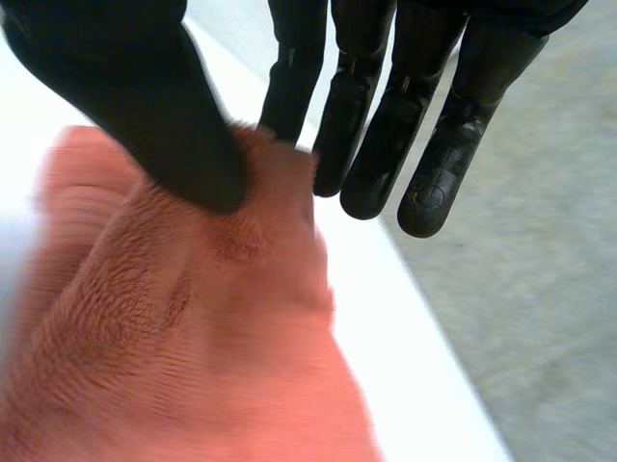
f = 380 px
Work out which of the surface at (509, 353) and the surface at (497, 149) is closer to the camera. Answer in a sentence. Depth-wise, of the surface at (509, 353) and the surface at (497, 149), the nearer is the surface at (509, 353).
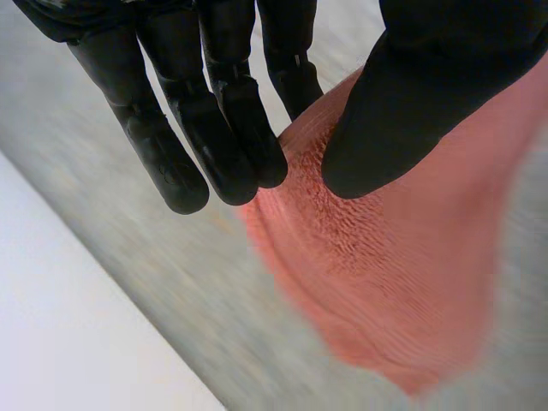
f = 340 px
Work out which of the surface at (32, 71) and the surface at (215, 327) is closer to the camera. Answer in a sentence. Depth-wise, of the surface at (32, 71) and the surface at (215, 327), the nearer is the surface at (215, 327).
